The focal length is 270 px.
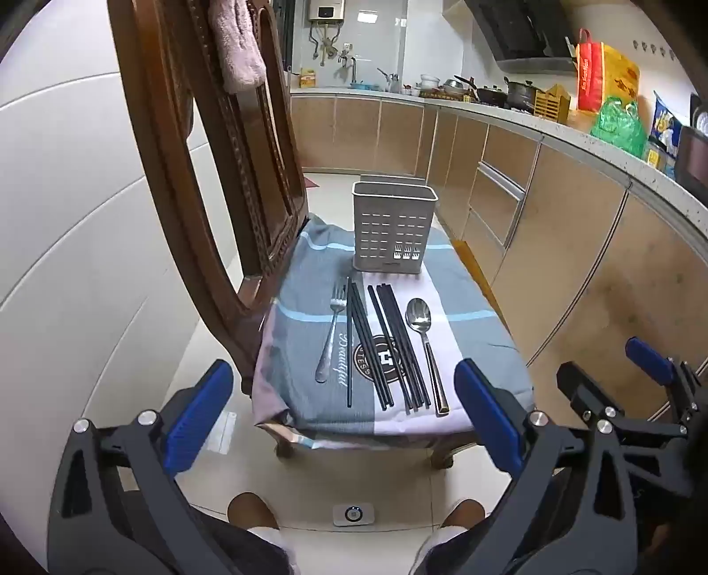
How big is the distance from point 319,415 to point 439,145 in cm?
187.5

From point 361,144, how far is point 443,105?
859mm

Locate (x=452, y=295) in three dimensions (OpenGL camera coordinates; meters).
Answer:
(0.197, -0.019, -0.463)

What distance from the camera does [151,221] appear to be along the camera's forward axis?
0.616 m

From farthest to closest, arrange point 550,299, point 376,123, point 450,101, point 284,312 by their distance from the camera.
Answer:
point 376,123 → point 450,101 → point 550,299 → point 284,312

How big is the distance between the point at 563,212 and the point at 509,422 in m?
0.821

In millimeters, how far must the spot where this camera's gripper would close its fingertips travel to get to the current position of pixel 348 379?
227

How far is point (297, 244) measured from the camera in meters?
0.539

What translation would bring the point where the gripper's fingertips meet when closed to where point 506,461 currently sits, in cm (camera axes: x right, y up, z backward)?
(5.0, -1.9, 7.2)

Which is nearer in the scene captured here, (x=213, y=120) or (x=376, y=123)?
(x=213, y=120)

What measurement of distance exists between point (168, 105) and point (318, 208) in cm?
163.3

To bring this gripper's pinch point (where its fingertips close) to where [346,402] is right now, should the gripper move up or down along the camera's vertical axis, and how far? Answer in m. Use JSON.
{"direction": "down", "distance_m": 0.111}

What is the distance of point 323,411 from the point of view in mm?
305

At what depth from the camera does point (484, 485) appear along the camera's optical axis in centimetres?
51.8

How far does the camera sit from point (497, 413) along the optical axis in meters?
0.072

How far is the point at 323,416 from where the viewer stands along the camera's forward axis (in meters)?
0.302

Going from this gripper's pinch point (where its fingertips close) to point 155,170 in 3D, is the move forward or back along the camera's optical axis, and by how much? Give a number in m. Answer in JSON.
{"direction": "forward", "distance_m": 0.027}

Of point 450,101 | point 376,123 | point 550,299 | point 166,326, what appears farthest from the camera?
point 376,123

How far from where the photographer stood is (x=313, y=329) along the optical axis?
0.406m

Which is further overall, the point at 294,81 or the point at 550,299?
the point at 294,81

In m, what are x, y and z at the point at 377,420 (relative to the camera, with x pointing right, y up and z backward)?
(0.043, -0.165, -0.301)

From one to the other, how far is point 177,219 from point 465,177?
142.5 cm

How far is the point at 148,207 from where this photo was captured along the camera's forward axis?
1.929 ft

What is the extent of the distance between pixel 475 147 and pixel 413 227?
1.020 meters

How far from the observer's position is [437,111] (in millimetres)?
1586

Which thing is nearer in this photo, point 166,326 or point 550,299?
point 550,299

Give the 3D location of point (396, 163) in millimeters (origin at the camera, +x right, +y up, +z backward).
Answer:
(486, 1084, -2239)
